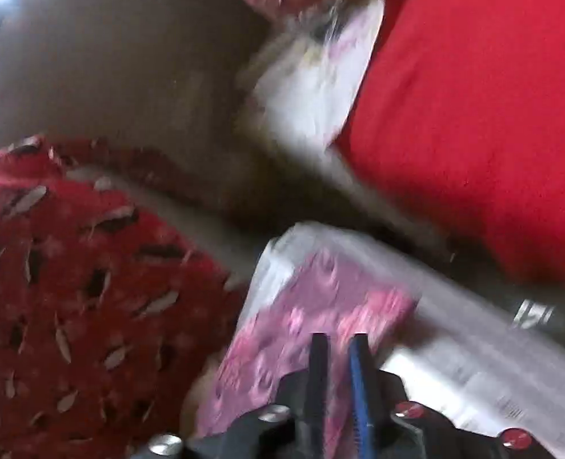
line length the spot at pixel (406, 32) to the white quilted cover seen at (523, 375) ... 8.4 inches
lens-to-spot at pixel (502, 386) distance ... 4.3 inches
the white quilted cover seen at (523, 375)-the spot at pixel (109, 355) closer to camera ... the white quilted cover seen at (523, 375)
sensor-to-spot at pixel (493, 70) distance ... 5.6 inches
camera depth of the spot at pixel (361, 87) ... 9.3 inches
the spot at pixel (67, 65) distance from lens ... 16.7 inches
d(the spot at pixel (67, 65), the spot at pixel (493, 70)) ... 21.6 inches
the spot at pixel (502, 386) ↔ the spot at pixel (213, 96) distance ... 20.7 inches
